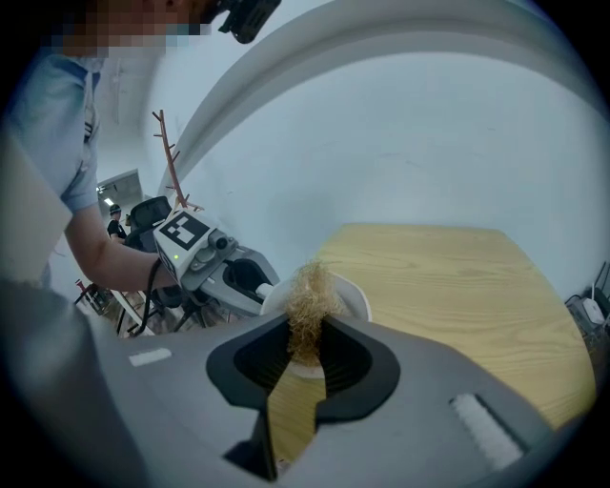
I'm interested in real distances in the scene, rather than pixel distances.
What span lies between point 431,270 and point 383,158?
1.202 ft

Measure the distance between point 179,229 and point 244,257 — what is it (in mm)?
101

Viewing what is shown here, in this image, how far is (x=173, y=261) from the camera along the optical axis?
5.40 inches

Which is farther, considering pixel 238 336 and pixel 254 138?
pixel 254 138

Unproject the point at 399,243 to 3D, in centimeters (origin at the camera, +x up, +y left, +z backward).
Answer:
(-0.7, -25.9, -35.7)

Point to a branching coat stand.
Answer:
(170, 157)

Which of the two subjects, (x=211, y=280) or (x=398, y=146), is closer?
(x=211, y=280)

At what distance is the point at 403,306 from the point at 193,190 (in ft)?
5.470

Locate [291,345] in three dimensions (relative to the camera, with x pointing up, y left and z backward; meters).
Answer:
(-0.079, 0.011, -0.094)

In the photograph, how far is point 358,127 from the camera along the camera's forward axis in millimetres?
385

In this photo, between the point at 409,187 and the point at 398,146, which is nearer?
the point at 398,146

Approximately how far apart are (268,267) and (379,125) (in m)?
0.516

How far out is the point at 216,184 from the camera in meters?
0.893

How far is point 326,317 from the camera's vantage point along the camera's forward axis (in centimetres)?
9.2

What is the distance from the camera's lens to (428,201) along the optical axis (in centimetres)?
38.7

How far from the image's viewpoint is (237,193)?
821 mm

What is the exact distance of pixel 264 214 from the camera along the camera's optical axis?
0.796 metres

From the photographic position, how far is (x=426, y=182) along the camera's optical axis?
0.365 metres
